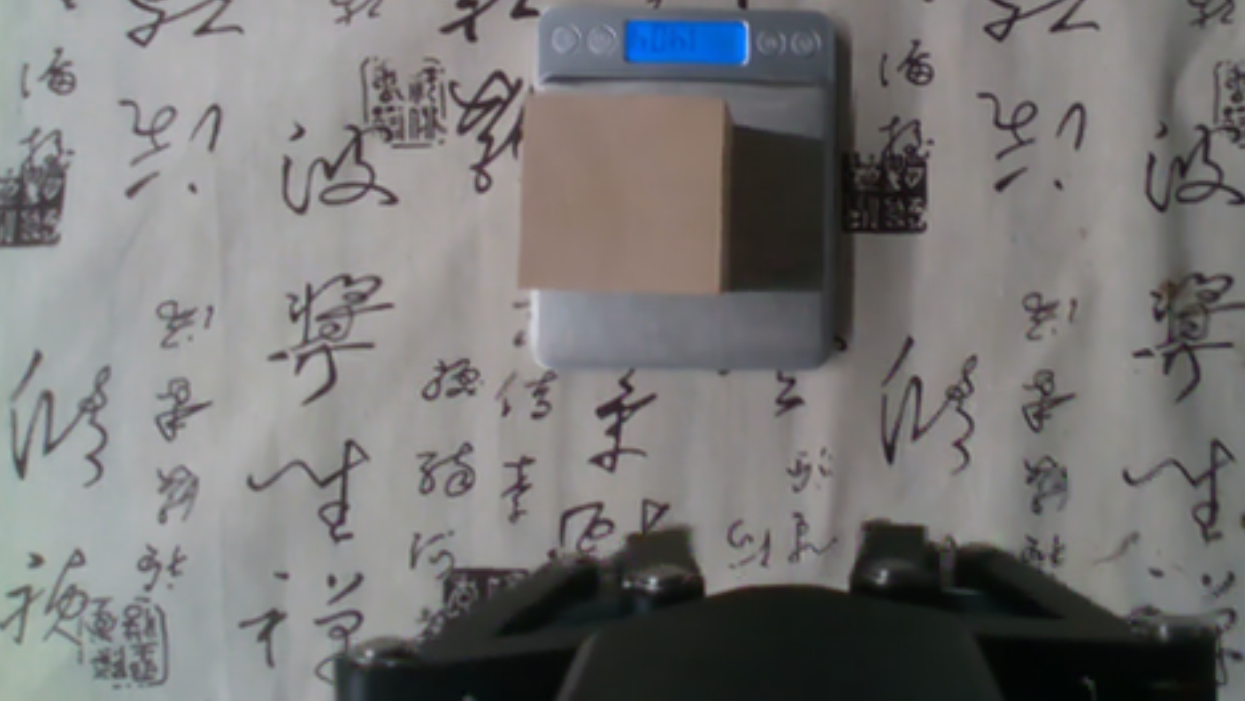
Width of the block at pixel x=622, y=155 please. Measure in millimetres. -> Roughly 58 millimetres
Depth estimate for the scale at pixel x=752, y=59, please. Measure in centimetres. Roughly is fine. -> Roughly 40 centimetres
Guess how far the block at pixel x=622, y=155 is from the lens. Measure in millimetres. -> Roughly 340 millimetres
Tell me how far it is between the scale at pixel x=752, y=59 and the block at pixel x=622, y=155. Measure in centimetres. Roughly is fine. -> Roughly 8 centimetres
